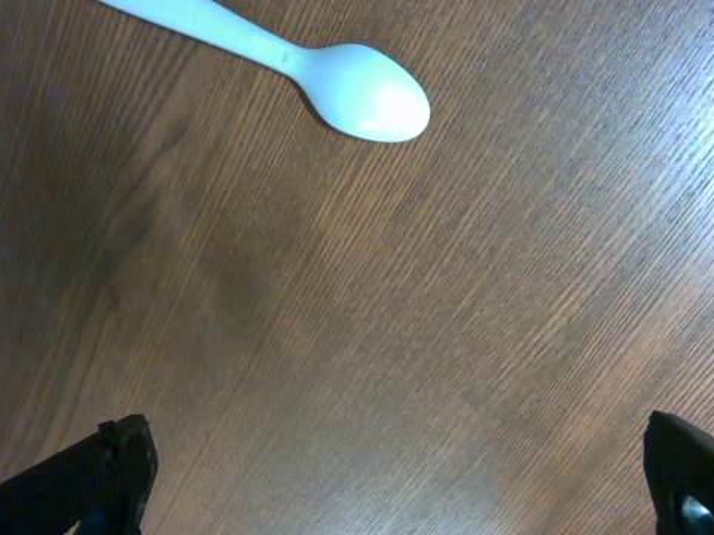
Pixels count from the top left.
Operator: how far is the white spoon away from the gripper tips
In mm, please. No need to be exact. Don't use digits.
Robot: one hundred forty millimetres
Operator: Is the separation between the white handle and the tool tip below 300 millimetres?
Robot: yes
